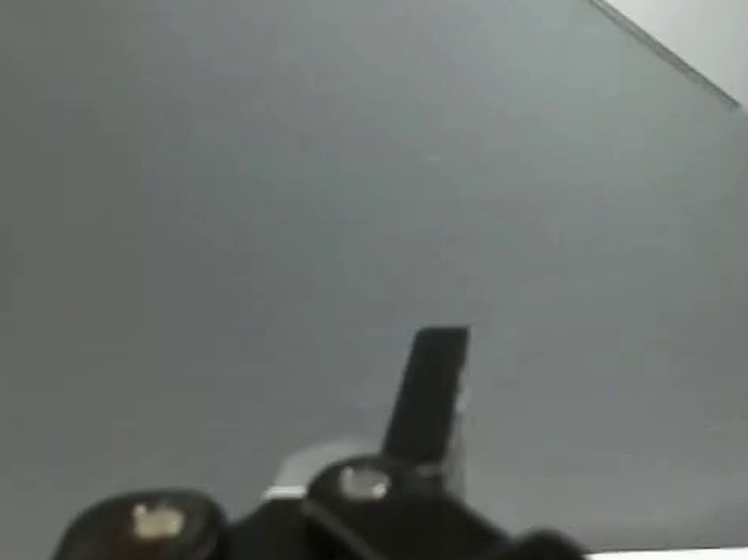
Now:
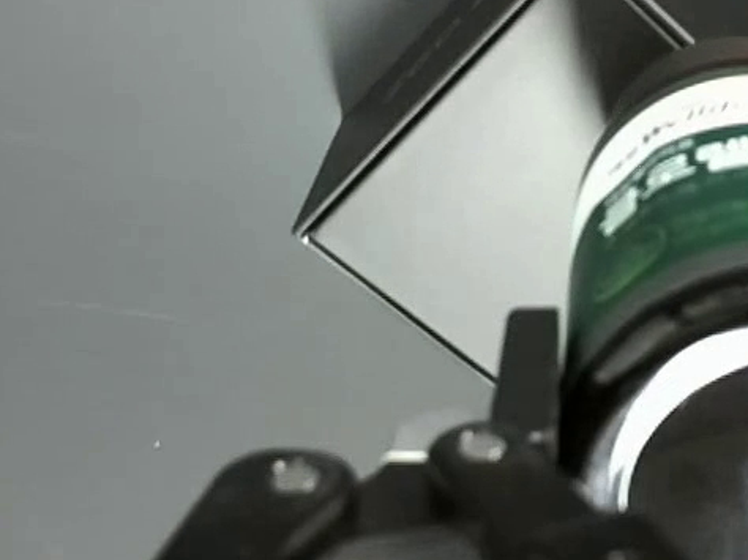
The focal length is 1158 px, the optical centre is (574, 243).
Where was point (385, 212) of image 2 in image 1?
out of view
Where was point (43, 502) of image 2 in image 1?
[357, 211]
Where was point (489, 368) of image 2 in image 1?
[694, 72]
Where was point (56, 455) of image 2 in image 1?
[368, 177]
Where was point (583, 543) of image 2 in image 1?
on the gripper
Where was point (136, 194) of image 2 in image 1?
out of view
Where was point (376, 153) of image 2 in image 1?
out of view
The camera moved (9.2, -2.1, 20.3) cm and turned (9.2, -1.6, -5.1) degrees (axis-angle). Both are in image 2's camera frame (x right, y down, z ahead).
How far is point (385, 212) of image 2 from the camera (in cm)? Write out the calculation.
In image 1: out of view, so can't triangulate
Estimated depth ≈ 28.7 cm
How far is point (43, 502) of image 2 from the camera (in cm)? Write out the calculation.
In image 1: (357, 211)
Lens distortion: small
Corrected for the turn = (357, 211) rotated by (-9.2, 1.6, 5.1) degrees = (384, 379)
Parallax in x = 384 − 43 = 341 px
Pixels from centre = 384 − 574 = -190 px
Depth = (focal length × move right − pixels from centre × move ahead) / parallax = (1158 × 9.2 − (-190) × 20.3) / 341 = (10653.6 − (-3857)) / 341 = 14510.6 / 341 = 42.6 cm
